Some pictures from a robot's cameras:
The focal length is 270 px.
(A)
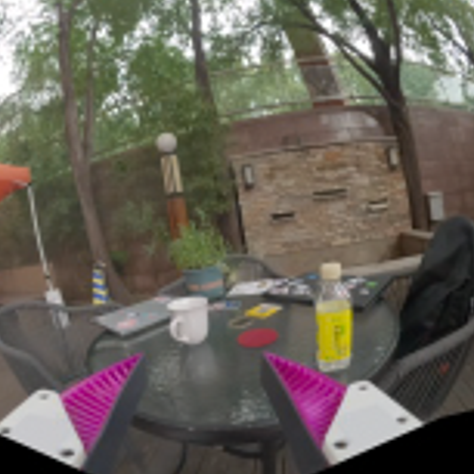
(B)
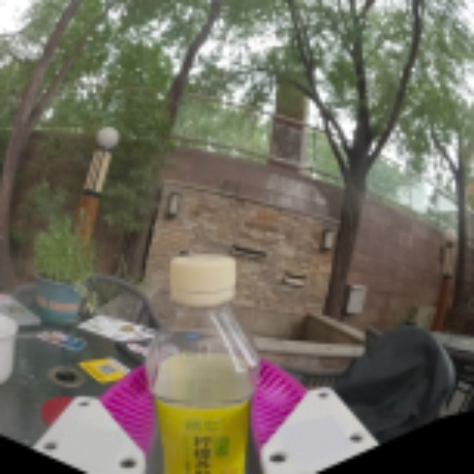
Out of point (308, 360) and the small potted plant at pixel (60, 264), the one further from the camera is point (308, 360).
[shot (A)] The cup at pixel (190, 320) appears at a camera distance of 1.8 ft.
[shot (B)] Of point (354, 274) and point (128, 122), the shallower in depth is point (128, 122).
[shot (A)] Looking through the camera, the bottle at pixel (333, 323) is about 1.2 ft away.
